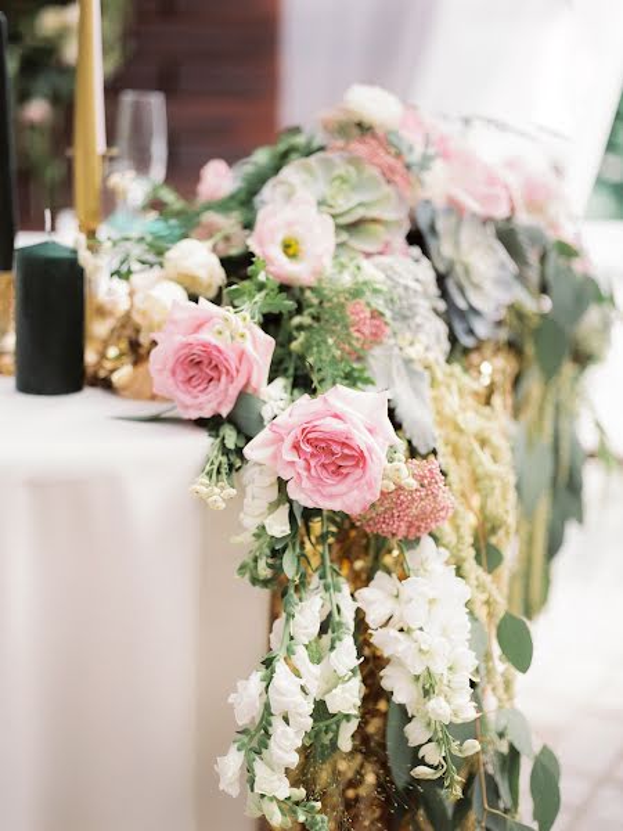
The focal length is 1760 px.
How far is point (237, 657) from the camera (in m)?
1.27
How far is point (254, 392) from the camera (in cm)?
124.5
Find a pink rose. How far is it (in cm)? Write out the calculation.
Position in the image: (330, 449)
Opposite edges: (251, 460), (395, 435)
Apparent size = √((395 - 251)² + (460 - 435)²) = 146 px
Actual size ≈ 9.5 cm
Distance = focal length × actual size / apparent size = 1760 × 9.5 / 146 = 114.5 cm
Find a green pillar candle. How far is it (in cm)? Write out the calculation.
Position in the image: (49, 320)
Opposite edges: (49, 241), (50, 394)
Apparent size = √((50 - 49)² + (394 - 241)²) = 153 px
Actual size ≈ 11.8 cm
Distance = focal length × actual size / apparent size = 1760 × 11.8 / 153 = 135.7 cm
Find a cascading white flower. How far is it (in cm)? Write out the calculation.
Position in the image: (425, 653)
Opposite edges: (411, 550), (456, 791)
Apparent size = √((456 - 411)² + (791 - 550)²) = 245 px
Actual size ≈ 16.7 cm
Distance = focal length × actual size / apparent size = 1760 × 16.7 / 245 = 120.0 cm
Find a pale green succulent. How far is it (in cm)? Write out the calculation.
Position in the image: (345, 198)
Opposite edges: (283, 168), (407, 230)
Apparent size = √((407 - 283)² + (230 - 168)²) = 139 px
Actual size ≈ 11.3 cm
Distance = focal length × actual size / apparent size = 1760 × 11.3 / 139 = 143.1 cm
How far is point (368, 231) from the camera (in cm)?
142.5
